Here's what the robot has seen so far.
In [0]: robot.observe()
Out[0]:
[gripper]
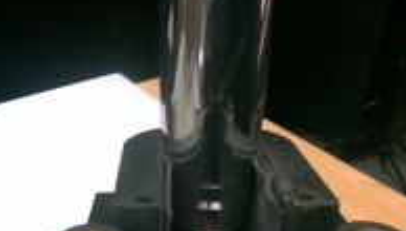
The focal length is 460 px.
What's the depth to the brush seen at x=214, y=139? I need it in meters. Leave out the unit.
0.086

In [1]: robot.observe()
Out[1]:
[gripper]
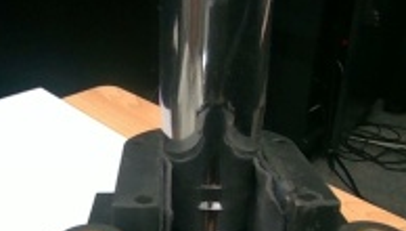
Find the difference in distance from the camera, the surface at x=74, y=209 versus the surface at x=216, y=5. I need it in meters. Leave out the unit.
0.263

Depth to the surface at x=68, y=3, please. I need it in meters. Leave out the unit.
0.800

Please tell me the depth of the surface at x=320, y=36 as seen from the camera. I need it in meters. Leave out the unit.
1.495

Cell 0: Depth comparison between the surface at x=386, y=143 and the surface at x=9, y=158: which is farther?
surface at x=386, y=143

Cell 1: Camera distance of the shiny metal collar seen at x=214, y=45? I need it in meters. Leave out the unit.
0.082

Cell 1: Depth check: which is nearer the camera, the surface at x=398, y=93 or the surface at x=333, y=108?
surface at x=333, y=108

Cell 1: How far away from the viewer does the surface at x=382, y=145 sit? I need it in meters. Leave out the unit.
1.825

